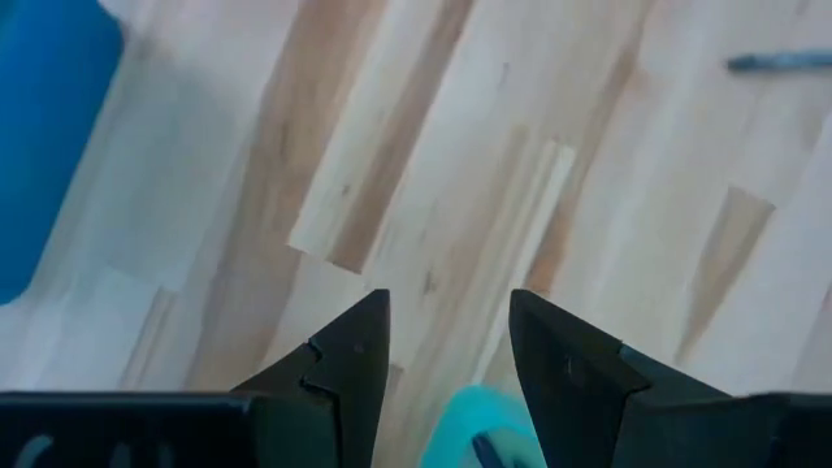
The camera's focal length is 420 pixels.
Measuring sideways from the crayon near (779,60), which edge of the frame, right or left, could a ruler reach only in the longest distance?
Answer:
left
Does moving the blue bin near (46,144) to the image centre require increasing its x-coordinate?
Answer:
yes
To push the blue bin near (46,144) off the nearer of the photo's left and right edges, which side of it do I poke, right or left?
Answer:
right
